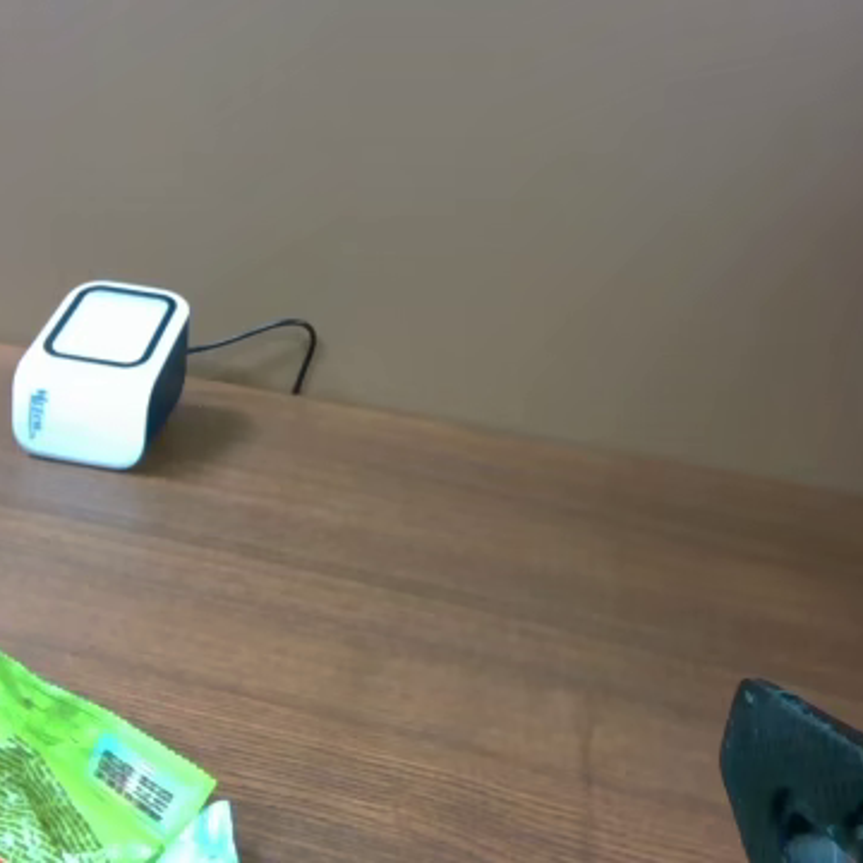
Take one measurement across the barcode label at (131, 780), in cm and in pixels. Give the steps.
Actual span ≈ 3.3 cm
Edge pixels: (96, 750), (169, 812)
Apparent span = √((169 - 96)² + (812 - 750)²) = 96 px
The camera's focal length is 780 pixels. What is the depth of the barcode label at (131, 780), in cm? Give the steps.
Distance = focal length × actual span / apparent span = 780 × 3.3 / 96 = 26.8 cm
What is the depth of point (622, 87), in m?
0.514
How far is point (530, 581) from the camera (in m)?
0.447
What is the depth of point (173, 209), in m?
0.602
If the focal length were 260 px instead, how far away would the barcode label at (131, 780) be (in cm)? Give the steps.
Distance = focal length × actual span / apparent span = 260 × 3.3 / 96 = 8.9 cm
